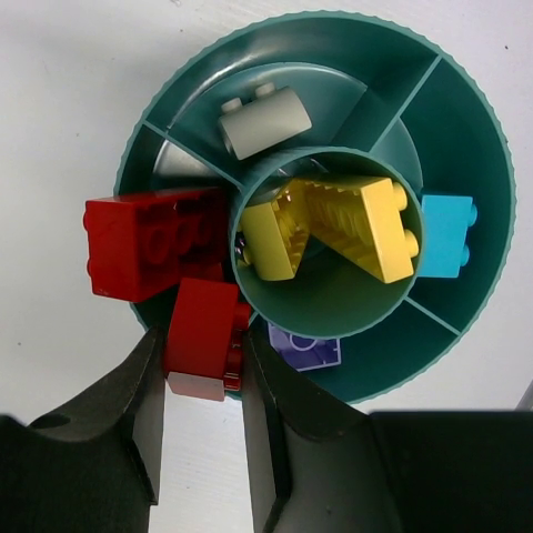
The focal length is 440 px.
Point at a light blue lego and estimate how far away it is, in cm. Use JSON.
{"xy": [450, 215], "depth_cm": 15.9}
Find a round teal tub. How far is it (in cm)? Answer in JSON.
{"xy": [395, 111], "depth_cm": 14.9}
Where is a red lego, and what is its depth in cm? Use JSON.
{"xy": [149, 238], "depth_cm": 14.2}
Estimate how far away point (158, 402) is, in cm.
10.0
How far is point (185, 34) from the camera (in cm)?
22.6
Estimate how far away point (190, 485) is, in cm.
30.6
